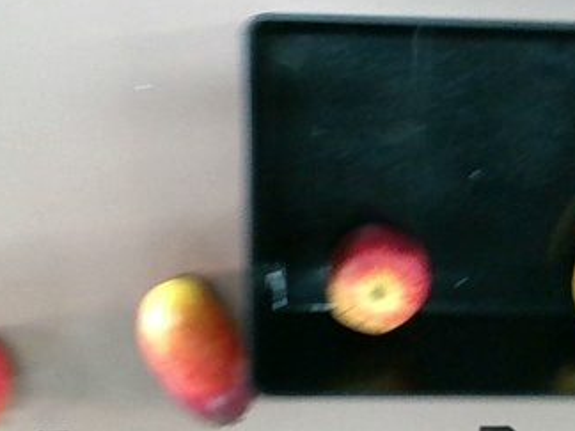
Which edge of the image, right or left, should be trimmed inward to remove the apple while keeping the oval red-and-yellow fruit at (x=194, y=346)? right
Suppose the gripper picks items starting from the bottom of the frame and working up. Which of the oval red-and-yellow fruit at (x=194, y=346) or the apple does it pick first? the oval red-and-yellow fruit
Would pushing the oval red-and-yellow fruit at (x=194, y=346) away from the apple send it rightward in this image? no
